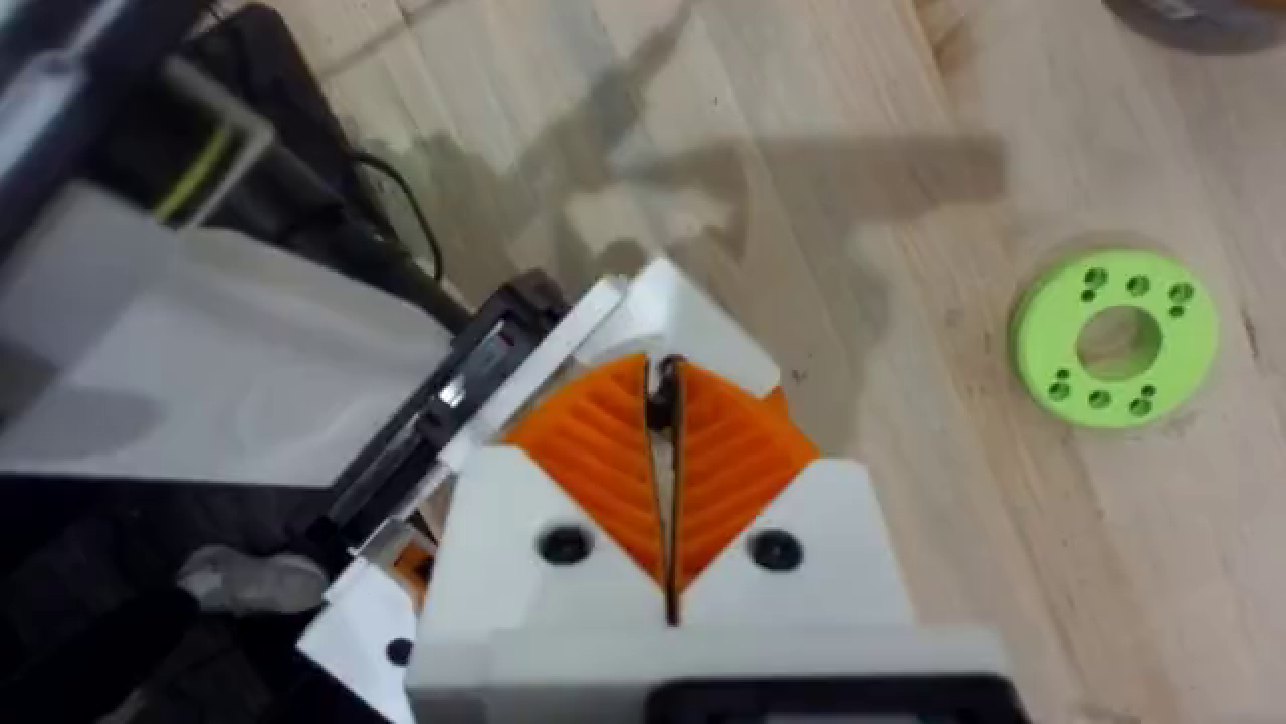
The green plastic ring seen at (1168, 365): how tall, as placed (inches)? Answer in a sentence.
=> Its top is 0.8 inches up.
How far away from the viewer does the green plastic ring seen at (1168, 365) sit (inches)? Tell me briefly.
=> Around 13.7 inches.
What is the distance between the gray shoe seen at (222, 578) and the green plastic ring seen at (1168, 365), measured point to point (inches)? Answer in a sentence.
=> They're about 63.9 inches apart.
